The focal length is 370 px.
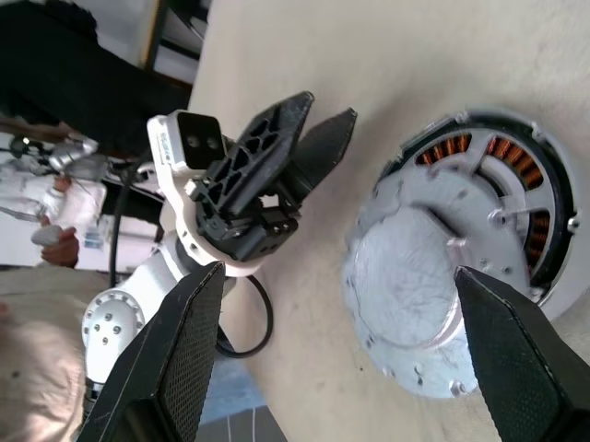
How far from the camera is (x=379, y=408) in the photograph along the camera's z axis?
204mm

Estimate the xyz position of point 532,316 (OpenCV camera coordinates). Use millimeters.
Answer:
(50, 20, 75)

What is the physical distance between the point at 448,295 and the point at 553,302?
0.034m

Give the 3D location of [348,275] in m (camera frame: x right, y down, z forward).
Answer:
(0.028, 0.028, 0.175)

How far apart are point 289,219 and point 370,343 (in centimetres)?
9.6

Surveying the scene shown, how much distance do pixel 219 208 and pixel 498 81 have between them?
0.491 ft

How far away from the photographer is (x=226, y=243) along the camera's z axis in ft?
0.683

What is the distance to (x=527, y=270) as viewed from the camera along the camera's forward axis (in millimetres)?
121

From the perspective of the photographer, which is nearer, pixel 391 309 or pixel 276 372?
pixel 391 309

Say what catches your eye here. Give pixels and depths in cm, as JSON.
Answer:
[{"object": "lid", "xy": [411, 276], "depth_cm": 13.5}]

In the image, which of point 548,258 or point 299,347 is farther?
point 299,347

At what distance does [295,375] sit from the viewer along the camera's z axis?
27.7 centimetres

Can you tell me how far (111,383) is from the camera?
62 mm

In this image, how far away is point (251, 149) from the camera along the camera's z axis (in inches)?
7.21

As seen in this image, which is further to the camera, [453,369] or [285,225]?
[285,225]

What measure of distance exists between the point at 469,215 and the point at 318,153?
0.338 feet

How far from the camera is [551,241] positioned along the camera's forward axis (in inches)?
4.69

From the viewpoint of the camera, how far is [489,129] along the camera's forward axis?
0.474 ft
